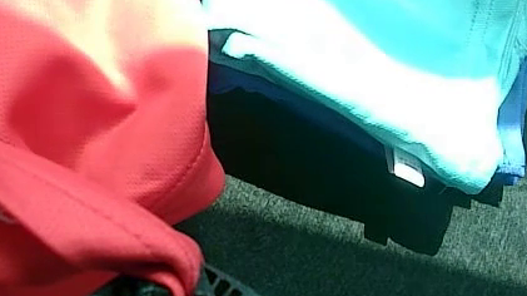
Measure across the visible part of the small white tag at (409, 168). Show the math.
True size ≈ 1.7 cm
Opposite edges: (387, 157), (423, 175)
Apparent size = √((423 − 387)² + (175 − 157)²) = 40 px
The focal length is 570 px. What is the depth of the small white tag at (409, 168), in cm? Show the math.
Depth = focal length × true size / apparent size = 570 × 1.7 / 40 = 24.2 cm
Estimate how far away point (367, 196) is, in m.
0.28
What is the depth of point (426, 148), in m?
0.24
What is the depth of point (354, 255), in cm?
27.5
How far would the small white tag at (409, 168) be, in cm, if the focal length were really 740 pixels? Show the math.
Depth = focal length × true size / apparent size = 740 × 1.7 / 40 = 31.4 cm
